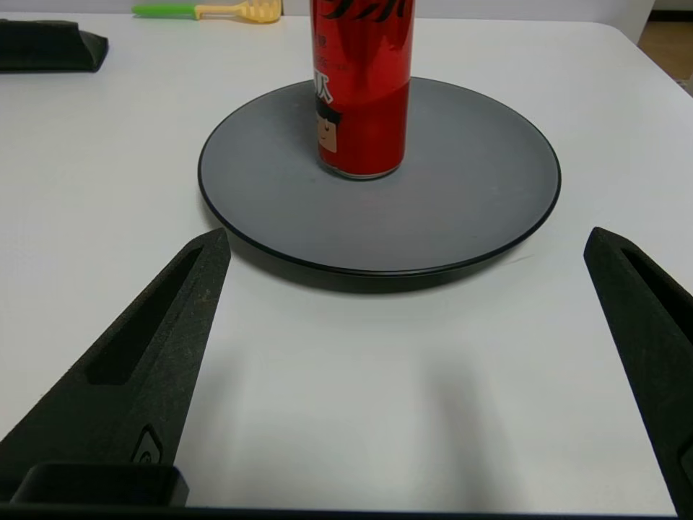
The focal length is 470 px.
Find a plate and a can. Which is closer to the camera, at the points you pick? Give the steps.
Plate: pixel (478, 195), depth ≈ 28.9 cm
Can: pixel (362, 94), depth ≈ 25.9 cm
Depths: 25.9 < 28.9
Answer: can
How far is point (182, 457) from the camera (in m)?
0.178
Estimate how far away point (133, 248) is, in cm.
26.3
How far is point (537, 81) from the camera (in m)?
0.443
